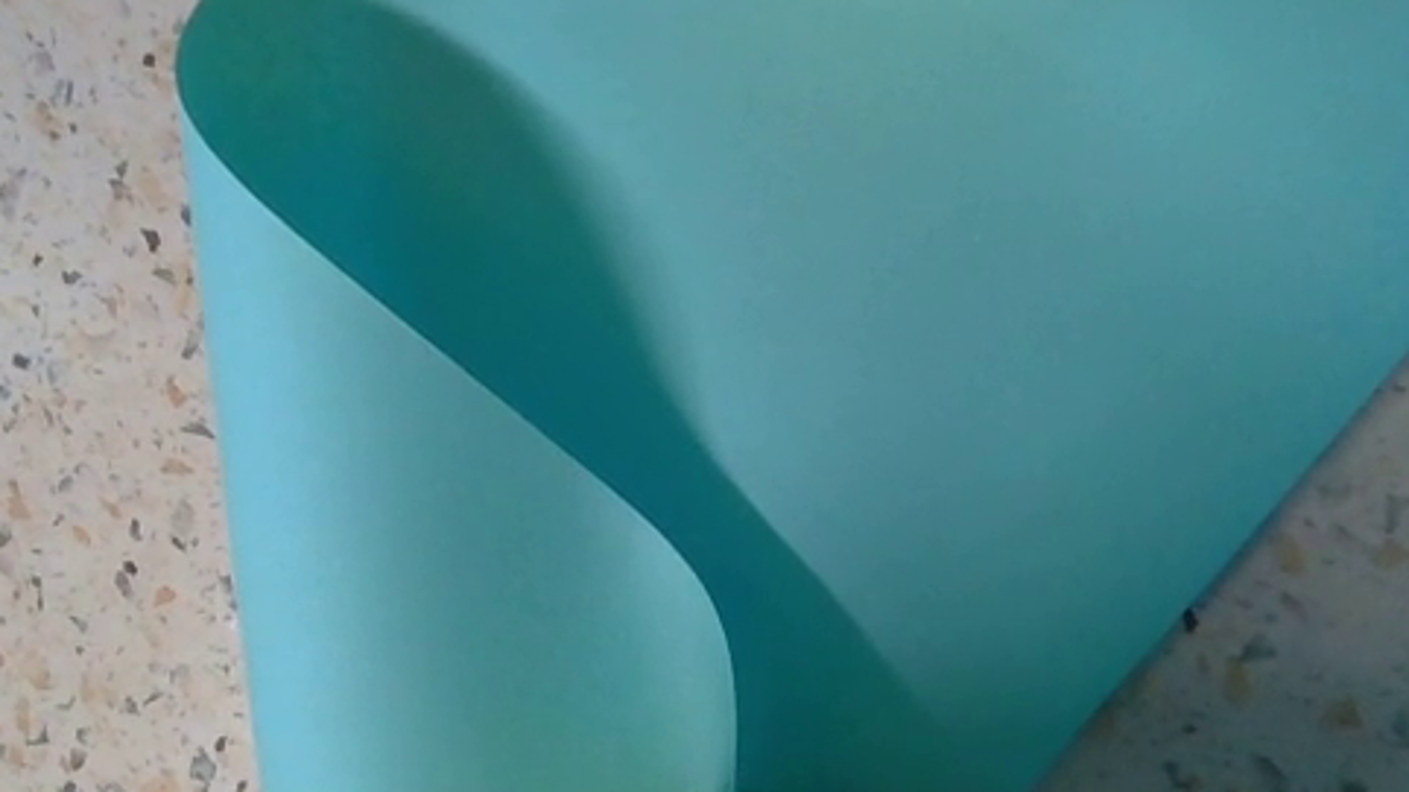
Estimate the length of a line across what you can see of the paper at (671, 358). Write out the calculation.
True span ≈ 9.9 cm
Edges: (211, 358), (1398, 358)
Apparent span = 1398 − 211 = 1187 px
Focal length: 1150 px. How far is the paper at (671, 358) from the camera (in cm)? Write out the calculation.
Depth = focal length × true span / apparent span = 1150 × 9.9 / 1187 = 9.6 cm
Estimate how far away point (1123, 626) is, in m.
0.088
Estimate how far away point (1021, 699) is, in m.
0.089
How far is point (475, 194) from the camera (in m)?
0.100
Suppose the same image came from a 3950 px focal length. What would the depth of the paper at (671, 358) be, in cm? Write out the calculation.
Depth = focal length × true span / apparent span = 3950 × 9.9 / 1187 = 32.9 cm
